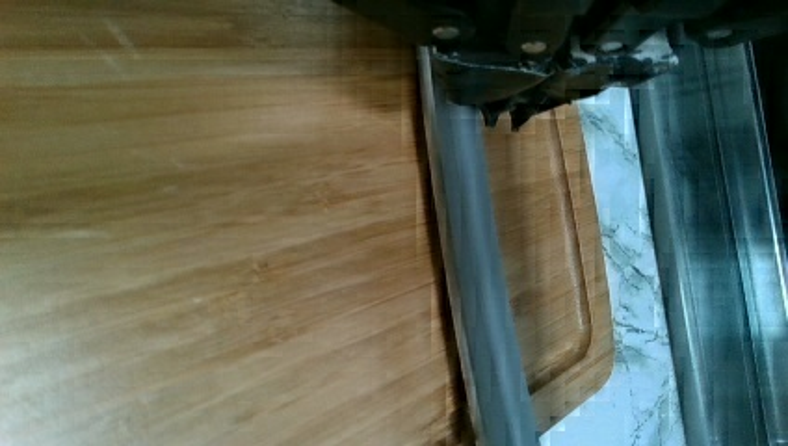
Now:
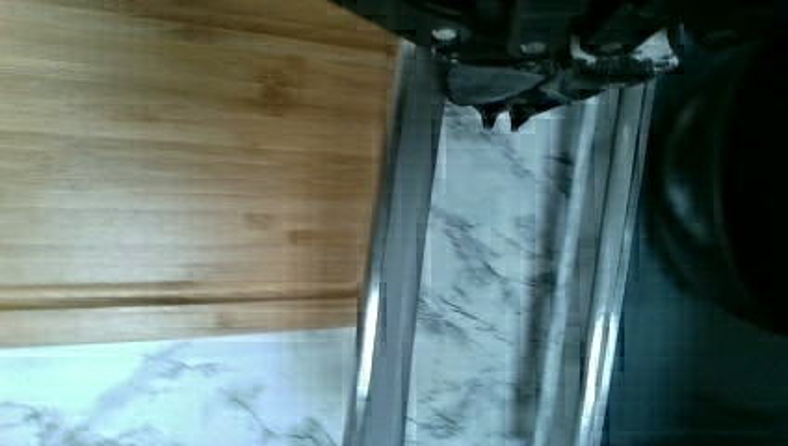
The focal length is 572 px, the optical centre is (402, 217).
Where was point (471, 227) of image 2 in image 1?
[613, 232]
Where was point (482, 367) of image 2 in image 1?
[660, 381]
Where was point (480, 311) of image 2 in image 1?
[644, 321]
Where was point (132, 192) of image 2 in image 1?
[351, 319]
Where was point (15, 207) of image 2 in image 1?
[210, 411]
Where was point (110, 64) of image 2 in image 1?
[270, 132]
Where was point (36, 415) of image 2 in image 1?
out of view
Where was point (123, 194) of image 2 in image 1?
[341, 326]
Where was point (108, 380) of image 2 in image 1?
out of view
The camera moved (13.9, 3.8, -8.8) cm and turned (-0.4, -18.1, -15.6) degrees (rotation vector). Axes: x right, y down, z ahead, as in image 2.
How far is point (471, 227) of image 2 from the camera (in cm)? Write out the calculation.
Same point in image 1: (613, 232)
Lens distortion: small
With the camera's turn undone = (613, 232) rotated by (0.4, 18.1, 15.6) degrees = (837, 325)
Disparity in x = 837 - 471 = 366 px
Pixels from centre = 837 - 402 = 435 px
Depth = (focal length * move right - pixels from centre * move ahead) / disparity = (572 * 13.9 - 435 * (-8.8)) / 366 = (7950.8 - (-3828)) / 366 = 11778.8 / 366 = 32.2 cm
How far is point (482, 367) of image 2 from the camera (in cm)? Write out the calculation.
Same point in image 1: (660, 381)
Lens distortion: small
With the camera's turn undone = (660, 381) rotated by (0.4, 18.1, 15.6) degrees = (848, 516)
Disparity in x = 848 - 482 = 366 px
Pixels from centre = 848 - 402 = 446 px
Depth = (focal length * move right - pixels from centre * move ahead) / disparity = (572 * 13.9 - 446 * (-8.8)) / 366 = (7950.8 - (-3924.8)) / 366 = 11875.6 / 366 = 32.4 cm
